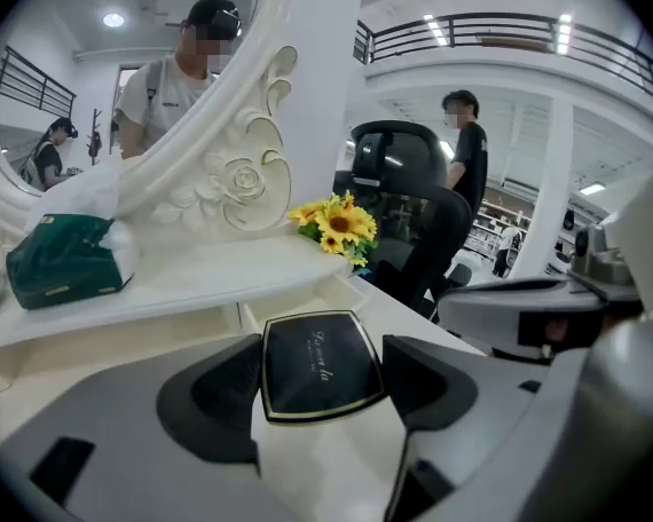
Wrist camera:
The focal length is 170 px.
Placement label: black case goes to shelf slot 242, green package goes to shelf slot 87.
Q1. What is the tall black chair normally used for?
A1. Sitting on

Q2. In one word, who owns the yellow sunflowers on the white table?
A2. Unknown

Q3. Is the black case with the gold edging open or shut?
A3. Shut

Q4. Which is farther away in this picture, the flat black compact @ [320, 362] or pixel [196, 204]?
A4. pixel [196, 204]

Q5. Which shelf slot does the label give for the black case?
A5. The label gives shelf slot 242 for the black case.

Q6. If I'm looking through this camera, how far away is pixel [203, 289], in inches?
A6. around 5.9 in

